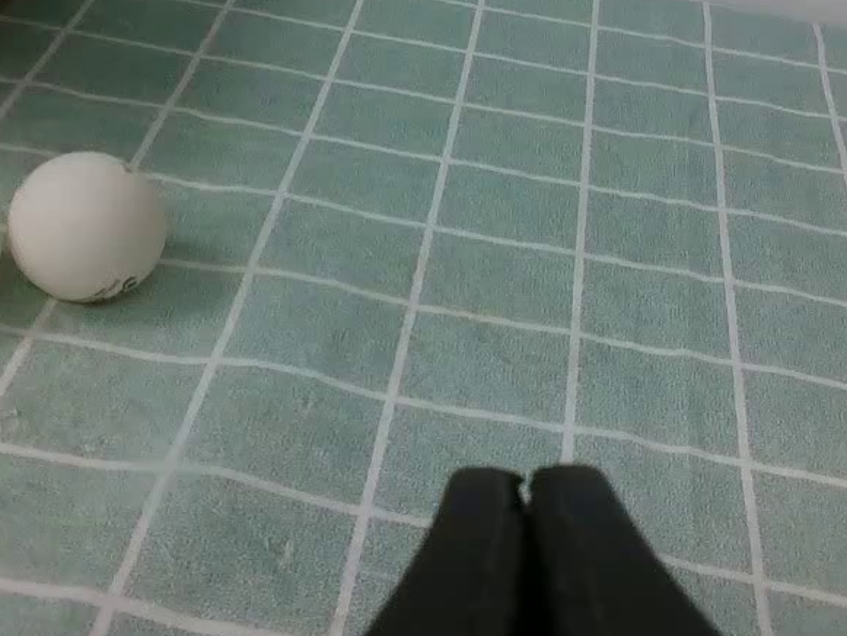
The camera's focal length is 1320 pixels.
(1) What width must the gripper clear to close on the ball at pixel <89, 226>?
A) 0.057 meters
B) 0.040 meters
C) 0.020 meters
D) 0.028 meters
Solution: B) 0.040 meters
